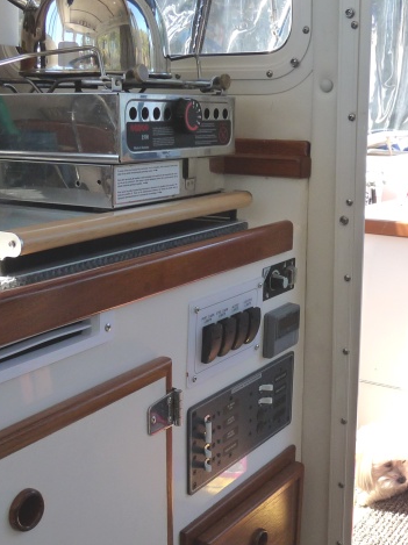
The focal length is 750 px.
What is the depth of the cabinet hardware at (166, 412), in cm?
85.8
